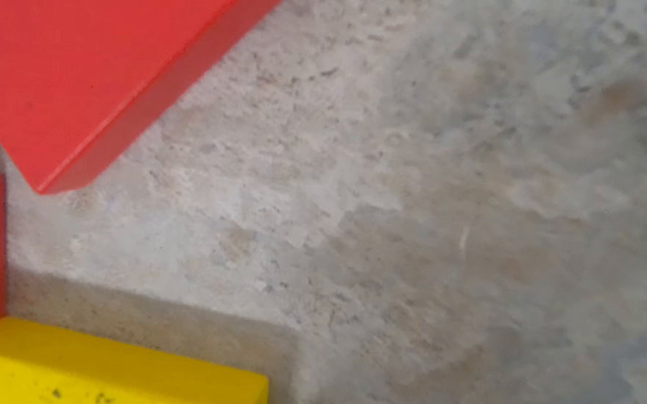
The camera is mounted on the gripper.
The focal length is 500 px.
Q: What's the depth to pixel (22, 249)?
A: ~10.4 centimeters
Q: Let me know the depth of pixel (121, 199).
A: ~9.7 centimeters
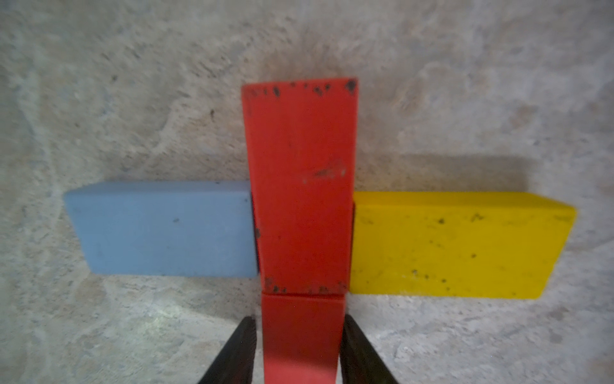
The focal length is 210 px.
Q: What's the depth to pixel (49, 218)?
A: ~8.4 centimeters
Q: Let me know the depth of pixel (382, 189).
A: ~7.3 centimeters
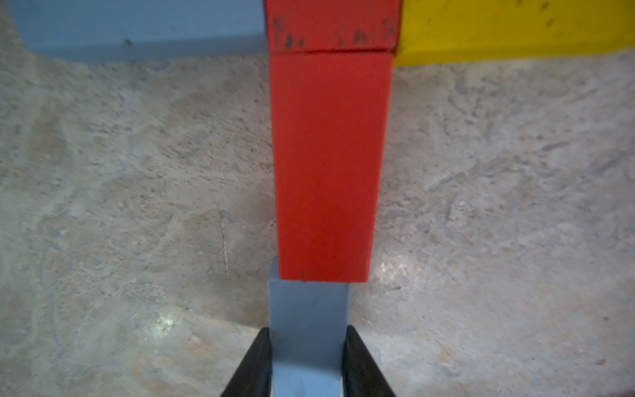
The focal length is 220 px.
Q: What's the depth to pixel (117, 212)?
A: ~8.2 centimeters
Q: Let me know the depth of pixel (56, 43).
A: ~5.4 centimeters
